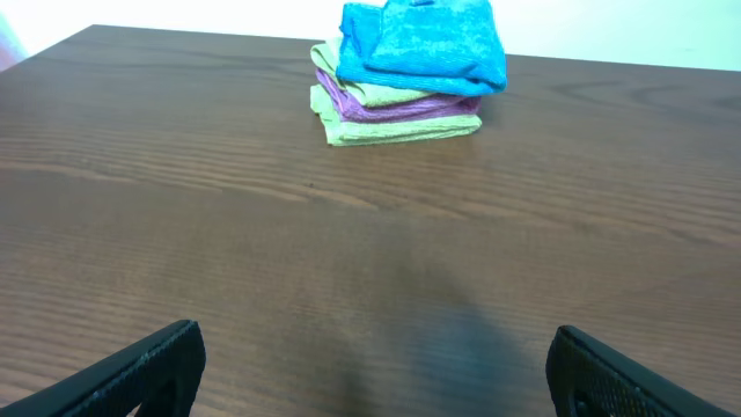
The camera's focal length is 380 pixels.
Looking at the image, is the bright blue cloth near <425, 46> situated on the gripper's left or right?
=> I'm going with right.
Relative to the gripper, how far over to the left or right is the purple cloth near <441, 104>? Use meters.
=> Estimate: 0.066 m right.
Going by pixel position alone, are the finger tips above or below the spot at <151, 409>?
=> The finger tips appear above the spot at <151, 409> in the shot.
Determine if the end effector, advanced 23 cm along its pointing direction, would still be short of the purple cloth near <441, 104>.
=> Yes
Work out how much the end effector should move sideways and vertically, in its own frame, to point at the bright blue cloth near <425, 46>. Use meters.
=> The gripper should go 0.045 m right and 0.055 m up.
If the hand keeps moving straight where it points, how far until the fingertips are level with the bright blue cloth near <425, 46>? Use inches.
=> That'd be 11.2 in.
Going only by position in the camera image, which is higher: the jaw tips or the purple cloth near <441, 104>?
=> The purple cloth near <441, 104> is higher in the camera image.
